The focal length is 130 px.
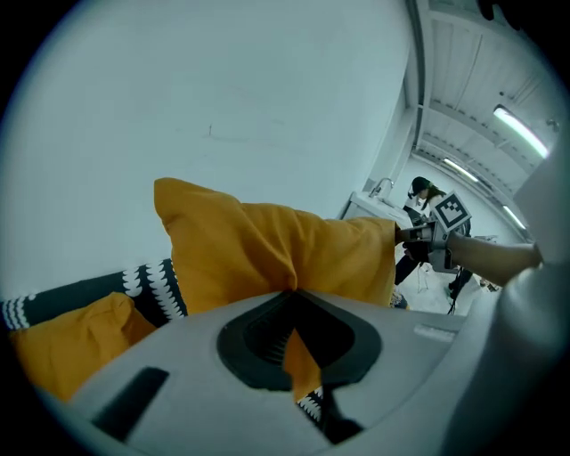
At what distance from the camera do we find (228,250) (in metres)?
0.106

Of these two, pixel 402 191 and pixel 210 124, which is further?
pixel 402 191

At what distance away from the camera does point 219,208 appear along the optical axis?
0.111m

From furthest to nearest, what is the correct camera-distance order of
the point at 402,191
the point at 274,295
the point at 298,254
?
1. the point at 402,191
2. the point at 298,254
3. the point at 274,295

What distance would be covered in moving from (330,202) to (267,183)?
48.8 centimetres

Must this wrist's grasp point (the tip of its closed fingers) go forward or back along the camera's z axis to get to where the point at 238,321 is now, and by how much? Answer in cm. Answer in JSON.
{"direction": "back", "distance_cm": 4.9}

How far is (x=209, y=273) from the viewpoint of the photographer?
0.102 metres

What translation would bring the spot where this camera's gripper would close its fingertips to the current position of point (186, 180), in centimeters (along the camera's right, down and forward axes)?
(-22.4, -15.3, 12.8)

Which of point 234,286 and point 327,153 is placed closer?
point 234,286

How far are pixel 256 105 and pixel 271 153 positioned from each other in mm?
129

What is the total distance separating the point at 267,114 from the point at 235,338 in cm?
39.3

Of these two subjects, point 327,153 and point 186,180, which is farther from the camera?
point 327,153

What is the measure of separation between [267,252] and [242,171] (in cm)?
28.2

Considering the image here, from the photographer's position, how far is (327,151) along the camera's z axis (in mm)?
492

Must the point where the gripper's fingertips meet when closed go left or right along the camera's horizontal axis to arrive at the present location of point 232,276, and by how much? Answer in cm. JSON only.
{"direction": "left", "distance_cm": 5.5}

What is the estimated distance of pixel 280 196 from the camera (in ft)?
1.505

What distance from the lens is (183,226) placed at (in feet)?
0.346

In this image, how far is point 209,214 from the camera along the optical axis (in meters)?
0.108

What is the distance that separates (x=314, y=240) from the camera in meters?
0.126

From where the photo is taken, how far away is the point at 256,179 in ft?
1.176

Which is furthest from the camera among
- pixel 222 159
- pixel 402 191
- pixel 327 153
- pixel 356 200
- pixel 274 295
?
pixel 402 191

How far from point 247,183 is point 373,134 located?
0.889m

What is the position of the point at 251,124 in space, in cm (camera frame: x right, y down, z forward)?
(-8.5, -23.8, 26.1)

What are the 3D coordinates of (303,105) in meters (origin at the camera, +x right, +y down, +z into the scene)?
(0.043, -0.350, 0.308)

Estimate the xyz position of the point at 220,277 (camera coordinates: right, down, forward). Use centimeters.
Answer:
(-5.7, 4.3, 10.3)

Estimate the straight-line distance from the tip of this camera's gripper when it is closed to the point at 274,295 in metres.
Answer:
0.022

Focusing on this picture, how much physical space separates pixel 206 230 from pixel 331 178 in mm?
643
